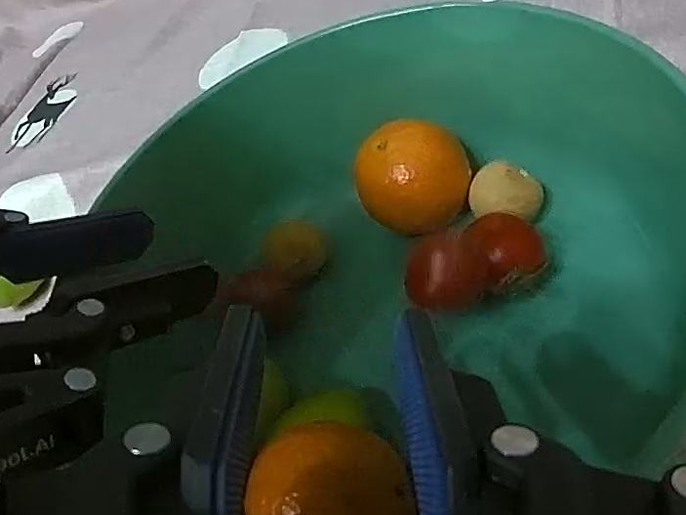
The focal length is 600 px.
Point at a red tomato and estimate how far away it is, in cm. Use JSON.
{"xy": [445, 271], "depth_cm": 19.8}
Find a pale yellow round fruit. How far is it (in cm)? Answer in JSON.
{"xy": [500, 187], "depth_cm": 21.8}
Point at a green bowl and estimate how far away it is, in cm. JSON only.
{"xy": [613, 355], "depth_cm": 17.2}
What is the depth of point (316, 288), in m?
0.241
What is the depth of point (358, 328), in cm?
22.2
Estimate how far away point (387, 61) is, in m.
0.238
